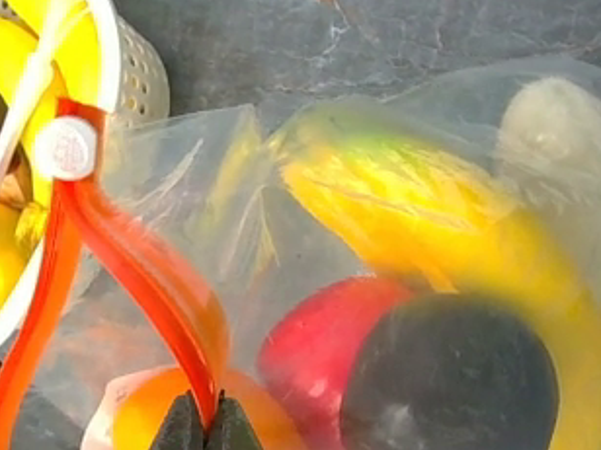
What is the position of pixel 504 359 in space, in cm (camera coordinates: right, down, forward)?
(6.1, 4.1, 23.3)

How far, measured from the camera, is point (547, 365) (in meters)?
0.240

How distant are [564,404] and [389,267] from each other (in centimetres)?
7.3

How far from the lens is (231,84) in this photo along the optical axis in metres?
0.445

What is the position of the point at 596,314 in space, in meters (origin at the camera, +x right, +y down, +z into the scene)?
(0.095, 0.030, 0.256)

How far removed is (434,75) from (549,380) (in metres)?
0.196

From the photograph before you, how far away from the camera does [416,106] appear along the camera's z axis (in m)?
0.372

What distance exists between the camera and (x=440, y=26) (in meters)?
0.395

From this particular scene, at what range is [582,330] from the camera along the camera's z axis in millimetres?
250

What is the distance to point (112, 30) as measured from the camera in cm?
37.4

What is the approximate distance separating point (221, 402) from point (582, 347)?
15.6cm

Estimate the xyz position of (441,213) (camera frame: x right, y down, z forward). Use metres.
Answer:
(0.041, -0.003, 0.233)

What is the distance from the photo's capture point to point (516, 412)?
0.232 meters

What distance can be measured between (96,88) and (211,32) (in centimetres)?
8.7

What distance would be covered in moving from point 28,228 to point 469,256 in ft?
0.901

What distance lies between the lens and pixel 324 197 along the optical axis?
0.771 ft

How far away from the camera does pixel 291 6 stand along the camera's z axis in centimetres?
43.2
